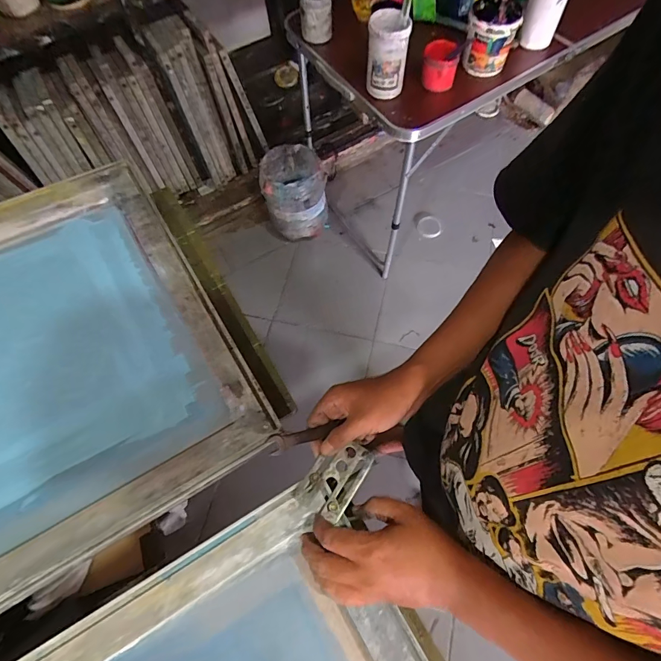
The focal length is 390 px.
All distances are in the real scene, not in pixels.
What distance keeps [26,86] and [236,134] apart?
0.614m

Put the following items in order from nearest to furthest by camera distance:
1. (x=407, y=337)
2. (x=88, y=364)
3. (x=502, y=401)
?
(x=502, y=401) < (x=88, y=364) < (x=407, y=337)

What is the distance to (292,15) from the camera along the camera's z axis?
40.84 inches

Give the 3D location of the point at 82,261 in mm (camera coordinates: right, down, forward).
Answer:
(-336, -94, 551)

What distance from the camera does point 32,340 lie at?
19.67 inches

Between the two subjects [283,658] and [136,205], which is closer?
[283,658]

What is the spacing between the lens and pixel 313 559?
0.343 meters

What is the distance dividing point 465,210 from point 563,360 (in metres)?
1.572

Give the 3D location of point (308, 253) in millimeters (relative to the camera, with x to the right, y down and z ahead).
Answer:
(-89, -325, 1655)

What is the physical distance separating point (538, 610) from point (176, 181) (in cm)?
169.6

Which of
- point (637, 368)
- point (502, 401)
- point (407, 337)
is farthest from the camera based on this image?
point (407, 337)

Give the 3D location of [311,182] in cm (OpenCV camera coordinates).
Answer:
(-6.3, -51.5, 137.9)

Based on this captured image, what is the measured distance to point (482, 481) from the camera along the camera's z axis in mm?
314

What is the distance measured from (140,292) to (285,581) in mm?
389

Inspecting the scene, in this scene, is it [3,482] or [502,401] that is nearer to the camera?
[502,401]

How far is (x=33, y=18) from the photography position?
41.39 inches

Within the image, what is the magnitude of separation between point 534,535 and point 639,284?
0.187 meters

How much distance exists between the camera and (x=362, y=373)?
1425 mm

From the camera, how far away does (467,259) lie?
5.153 ft

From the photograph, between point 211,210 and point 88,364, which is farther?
point 211,210

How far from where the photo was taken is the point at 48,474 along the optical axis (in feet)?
1.394

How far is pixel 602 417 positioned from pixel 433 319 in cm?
128.3

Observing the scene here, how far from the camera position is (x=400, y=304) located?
154.4cm
